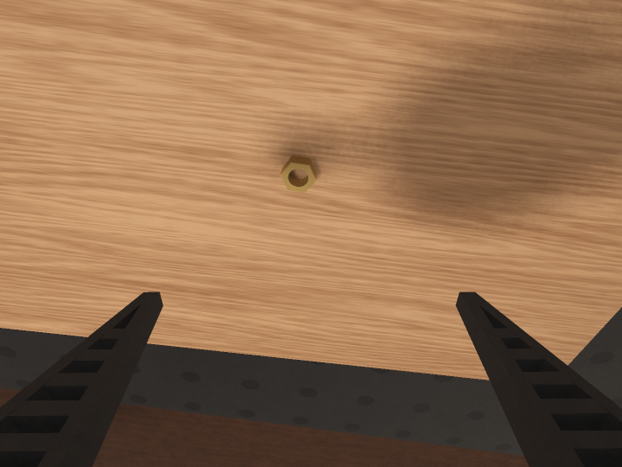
direct distance the nut at <295, 182>–the point at <292, 60>	5.9 centimetres.
range offset the nut at <295, 182> behind the point at <206, 68>	2.8 centimetres.
camera range to the point at <507, 258>	22.4 centimetres.
closer: the point at <533, 114> or the point at <480, 416>	The point at <533, 114>.
